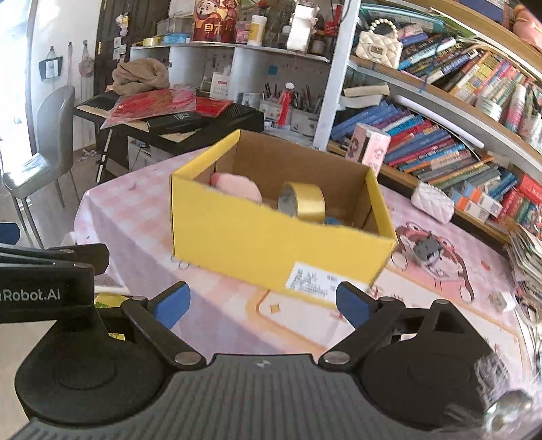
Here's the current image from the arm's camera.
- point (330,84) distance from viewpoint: 640 millimetres.
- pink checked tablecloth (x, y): (129,220)
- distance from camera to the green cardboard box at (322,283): No green cardboard box in this image.
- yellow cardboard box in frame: True.
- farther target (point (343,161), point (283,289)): Point (343,161).
